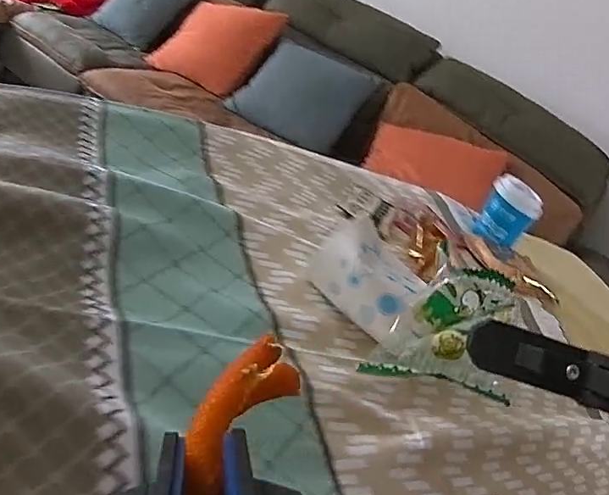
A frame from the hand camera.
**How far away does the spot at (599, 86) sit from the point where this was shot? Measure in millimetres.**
It's 1519 millimetres away.

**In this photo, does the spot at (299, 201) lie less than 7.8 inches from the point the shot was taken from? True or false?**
false

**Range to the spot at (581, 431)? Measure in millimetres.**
It's about 318 millimetres away.

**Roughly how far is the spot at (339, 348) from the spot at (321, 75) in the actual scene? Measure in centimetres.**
Around 150.7 centimetres.

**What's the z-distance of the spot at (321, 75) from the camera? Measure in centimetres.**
It's 165.3 centimetres away.

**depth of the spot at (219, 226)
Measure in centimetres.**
About 32.2 centimetres.

